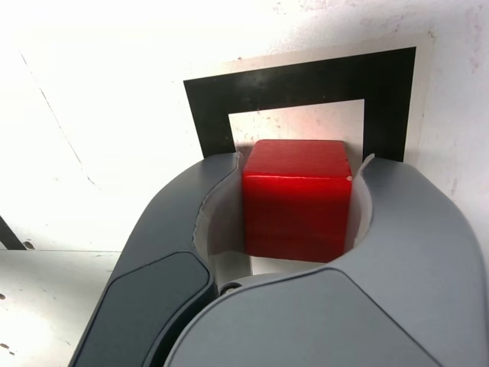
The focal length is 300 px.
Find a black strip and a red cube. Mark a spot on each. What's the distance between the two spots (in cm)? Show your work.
Black strip: at (377, 78), depth ≈ 12.2 cm
Red cube: at (296, 180), depth ≈ 10.8 cm
Difference in the image plane ≈ 5.6 cm
Depth difference = 12.2 - 10.8 = 1.4 cm
Total distance = √(difference in the image plane² + depth difference²) = √(5.6² + 1.4²) = 5.8 cm
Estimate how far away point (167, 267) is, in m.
0.072
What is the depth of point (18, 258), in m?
0.244
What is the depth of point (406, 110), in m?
0.126
